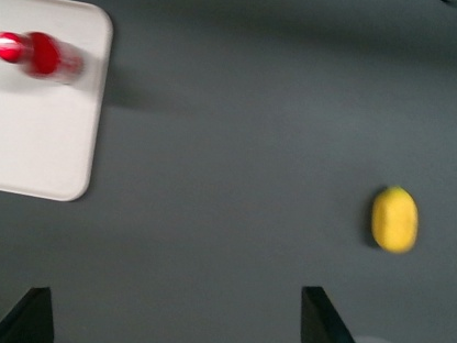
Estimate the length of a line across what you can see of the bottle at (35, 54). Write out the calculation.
Physical span ~ 4.5 cm
Opposite edges: (27, 74), (44, 34)
Span in pixels = sqrt((44 - 27)**2 + (74 - 34)**2) = 43 px
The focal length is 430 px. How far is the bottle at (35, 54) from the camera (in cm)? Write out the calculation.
Distance from the camera = focal length * physical span / span in pixels = 430 * 4.5 / 43 = 45.0 cm
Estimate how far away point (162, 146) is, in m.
0.583
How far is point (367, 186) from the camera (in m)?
0.594
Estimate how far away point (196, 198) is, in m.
0.590
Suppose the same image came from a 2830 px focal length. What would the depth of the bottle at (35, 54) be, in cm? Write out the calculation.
Distance from the camera = focal length * physical span / span in pixels = 2830 * 4.5 / 43 = 296.2 cm
